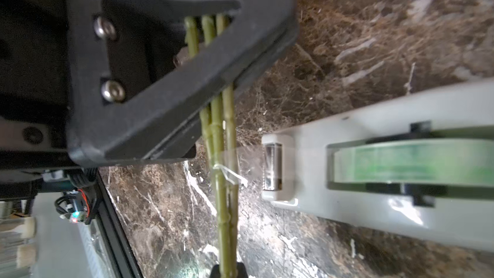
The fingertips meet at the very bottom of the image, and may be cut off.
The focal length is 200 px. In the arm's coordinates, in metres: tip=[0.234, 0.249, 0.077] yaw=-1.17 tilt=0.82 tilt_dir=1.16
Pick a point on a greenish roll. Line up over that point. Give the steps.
Greenish roll: at (454, 158)
Where the gripper would land: (283, 241)
Gap right in the picture ≈ 0.081 m
Gap up in the picture ≈ 0.050 m
Picture right, in the arm's axes = (cos(yaw), sin(yaw)) = (cos(-1.17), sin(-1.17)) = (0.390, -0.921)
Picture up, in the arm's axes = (-sin(yaw), cos(yaw)) = (0.921, 0.390)
Move = gap right · picture right + gap up · picture up = 0.081 · (0.390, -0.921) + 0.050 · (0.921, 0.390) = (0.078, -0.055) m
Target = tip + move = (0.234, 0.249) + (0.078, -0.055) = (0.312, 0.194) m
Distance to move = √(0.078² + (-0.055)²) = 0.095 m
Lined up before the move (within 0.02 m)? 0.095 ≥ 0.02, so no
